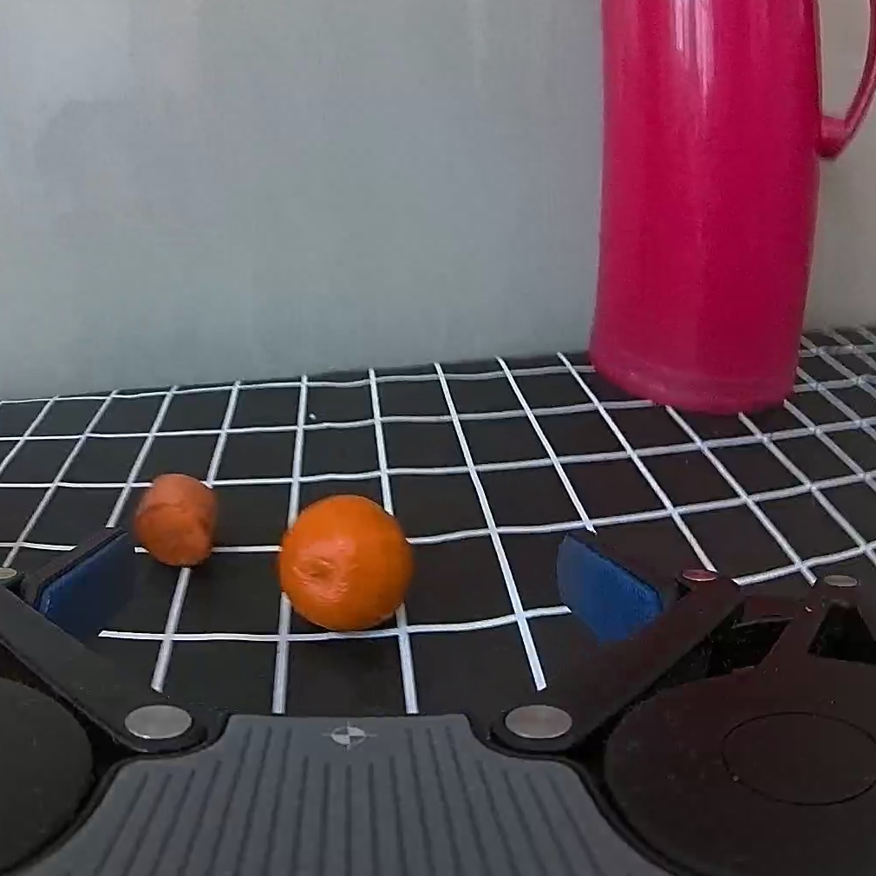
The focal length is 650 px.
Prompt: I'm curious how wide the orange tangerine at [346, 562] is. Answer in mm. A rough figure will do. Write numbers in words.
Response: forty-two millimetres

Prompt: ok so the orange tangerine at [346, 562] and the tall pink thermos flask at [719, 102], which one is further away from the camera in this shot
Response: the tall pink thermos flask

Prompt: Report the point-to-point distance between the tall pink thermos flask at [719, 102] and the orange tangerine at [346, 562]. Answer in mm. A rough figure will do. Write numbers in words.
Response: two hundred seventy-two millimetres

